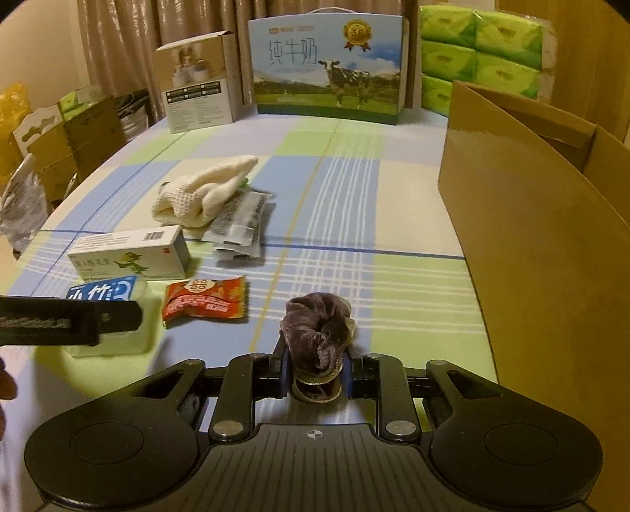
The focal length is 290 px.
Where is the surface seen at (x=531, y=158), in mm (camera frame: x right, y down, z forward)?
(116, -61, 118)

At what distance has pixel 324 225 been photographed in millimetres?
274

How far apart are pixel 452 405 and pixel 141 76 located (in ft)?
6.078

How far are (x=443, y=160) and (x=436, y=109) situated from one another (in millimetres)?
349

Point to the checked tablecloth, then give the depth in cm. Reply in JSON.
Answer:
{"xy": [393, 236], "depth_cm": 26.0}

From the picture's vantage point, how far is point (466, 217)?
0.230 meters

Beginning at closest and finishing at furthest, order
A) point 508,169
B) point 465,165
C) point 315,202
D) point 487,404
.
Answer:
point 487,404
point 508,169
point 465,165
point 315,202

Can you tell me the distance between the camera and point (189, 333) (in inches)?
7.76

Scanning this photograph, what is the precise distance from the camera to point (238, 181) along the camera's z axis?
0.268 metres

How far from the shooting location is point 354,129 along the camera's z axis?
443 mm

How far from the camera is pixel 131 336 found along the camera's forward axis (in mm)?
176

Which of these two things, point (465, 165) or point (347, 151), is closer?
point (465, 165)

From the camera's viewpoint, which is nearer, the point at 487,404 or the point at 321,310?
the point at 487,404

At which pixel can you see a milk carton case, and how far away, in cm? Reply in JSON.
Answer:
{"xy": [328, 65], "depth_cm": 41.5}

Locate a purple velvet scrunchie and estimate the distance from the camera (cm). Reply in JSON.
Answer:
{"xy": [317, 334], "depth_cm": 12.4}

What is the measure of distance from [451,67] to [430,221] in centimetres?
40.9

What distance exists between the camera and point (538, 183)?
0.116 meters

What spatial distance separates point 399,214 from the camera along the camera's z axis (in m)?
0.283

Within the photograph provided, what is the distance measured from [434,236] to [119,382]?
0.290 m

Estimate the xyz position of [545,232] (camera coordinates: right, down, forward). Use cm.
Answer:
(11.6, -2.0, 11.4)

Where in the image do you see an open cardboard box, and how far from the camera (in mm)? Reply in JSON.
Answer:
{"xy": [532, 204], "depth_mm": 125}
